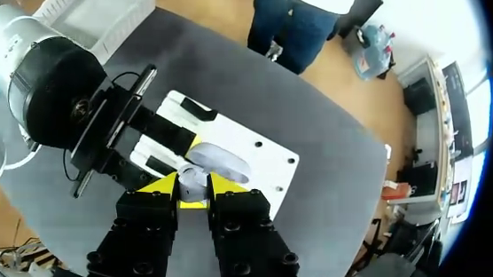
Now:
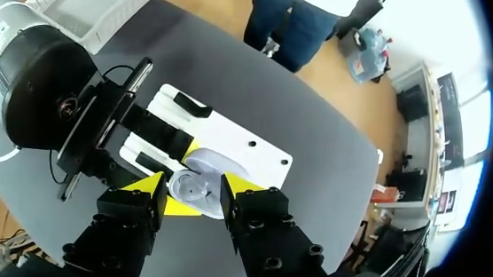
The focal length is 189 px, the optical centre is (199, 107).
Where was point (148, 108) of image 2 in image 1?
[157, 112]
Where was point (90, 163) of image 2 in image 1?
[102, 161]
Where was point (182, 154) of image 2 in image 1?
[185, 149]
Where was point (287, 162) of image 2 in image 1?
[294, 160]
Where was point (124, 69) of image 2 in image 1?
[131, 75]
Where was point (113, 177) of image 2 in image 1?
[122, 173]
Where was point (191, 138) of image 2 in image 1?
[194, 134]
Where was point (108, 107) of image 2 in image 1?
[117, 110]
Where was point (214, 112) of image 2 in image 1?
[219, 115]
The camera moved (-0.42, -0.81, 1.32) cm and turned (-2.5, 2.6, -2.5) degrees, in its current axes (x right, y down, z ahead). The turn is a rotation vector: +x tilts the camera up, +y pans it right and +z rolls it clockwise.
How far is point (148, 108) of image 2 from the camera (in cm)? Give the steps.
Same point in image 1: (157, 112)
Lens distortion: small
Corrected for the turn = (157, 112) rotated by (2.5, -2.6, 2.5) degrees = (148, 102)
Shift in y = 102 - 108 = -6 px, too small to triangulate
Estimated depth ~ 33.3 cm
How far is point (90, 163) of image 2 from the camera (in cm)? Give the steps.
Same point in image 1: (102, 161)
Lens distortion: too large to triangulate
Estimated depth ~ 11.8 cm
